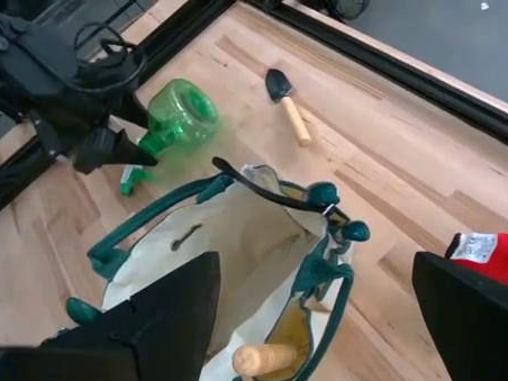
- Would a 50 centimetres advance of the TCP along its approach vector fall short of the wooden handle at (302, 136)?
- No.
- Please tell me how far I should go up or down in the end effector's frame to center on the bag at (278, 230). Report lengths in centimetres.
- It's 10.5 centimetres down in the gripper's frame.
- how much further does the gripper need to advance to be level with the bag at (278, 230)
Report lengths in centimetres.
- 24.8 centimetres or so.
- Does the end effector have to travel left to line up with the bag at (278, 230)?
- Yes.
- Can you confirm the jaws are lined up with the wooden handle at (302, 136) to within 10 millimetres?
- No.
